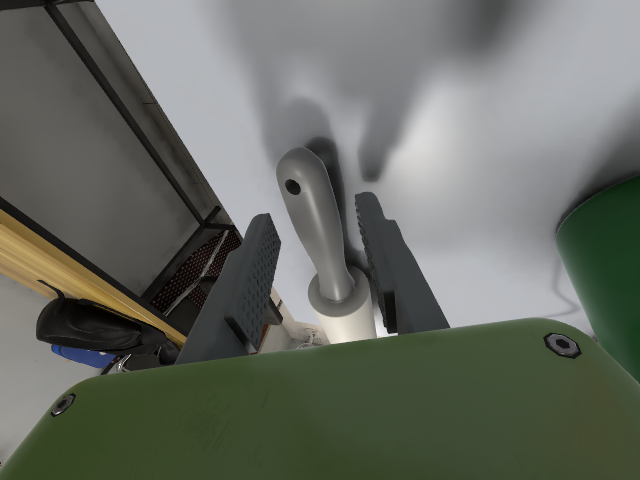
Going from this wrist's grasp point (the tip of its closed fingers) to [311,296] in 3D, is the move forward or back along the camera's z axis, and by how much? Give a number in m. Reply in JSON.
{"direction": "forward", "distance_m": 0.054}

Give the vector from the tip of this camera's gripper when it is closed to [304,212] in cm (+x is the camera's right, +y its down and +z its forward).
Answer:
(-0.6, 0.3, -1.7)

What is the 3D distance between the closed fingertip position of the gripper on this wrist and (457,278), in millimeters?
130

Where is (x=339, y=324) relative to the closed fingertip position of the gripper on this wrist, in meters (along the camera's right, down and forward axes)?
(0.018, 0.084, 0.044)

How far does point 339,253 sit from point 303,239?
0.025m

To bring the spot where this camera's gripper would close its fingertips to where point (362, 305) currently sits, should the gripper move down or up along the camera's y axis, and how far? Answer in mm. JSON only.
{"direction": "down", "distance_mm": 67}

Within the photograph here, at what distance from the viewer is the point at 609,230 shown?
4.09 inches

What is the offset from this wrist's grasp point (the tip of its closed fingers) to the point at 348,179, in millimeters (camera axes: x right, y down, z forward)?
(20, -20, 4)

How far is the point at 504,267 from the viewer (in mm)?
169

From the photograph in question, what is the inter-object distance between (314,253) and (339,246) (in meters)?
0.017

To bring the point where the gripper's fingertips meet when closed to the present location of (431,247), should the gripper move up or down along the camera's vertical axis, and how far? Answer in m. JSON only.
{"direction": "down", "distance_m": 0.023}

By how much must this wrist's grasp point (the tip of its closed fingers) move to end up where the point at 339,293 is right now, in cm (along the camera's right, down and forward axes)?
(1.7, 5.8, 3.7)

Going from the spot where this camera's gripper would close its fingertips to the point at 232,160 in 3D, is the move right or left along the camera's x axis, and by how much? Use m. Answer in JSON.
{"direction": "left", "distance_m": 0.056}

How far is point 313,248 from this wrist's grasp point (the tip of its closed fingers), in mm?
23

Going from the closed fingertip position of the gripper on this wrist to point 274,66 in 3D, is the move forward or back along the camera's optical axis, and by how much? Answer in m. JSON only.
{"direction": "back", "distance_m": 0.032}

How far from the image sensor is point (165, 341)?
69.7 centimetres

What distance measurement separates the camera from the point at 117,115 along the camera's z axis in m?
0.934

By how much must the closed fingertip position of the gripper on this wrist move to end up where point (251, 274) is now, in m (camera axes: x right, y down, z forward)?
(-0.025, 0.031, -0.049)

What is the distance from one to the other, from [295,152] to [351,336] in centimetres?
16.0

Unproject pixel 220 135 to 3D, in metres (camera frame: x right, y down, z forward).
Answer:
(-0.062, -0.065, 0.149)
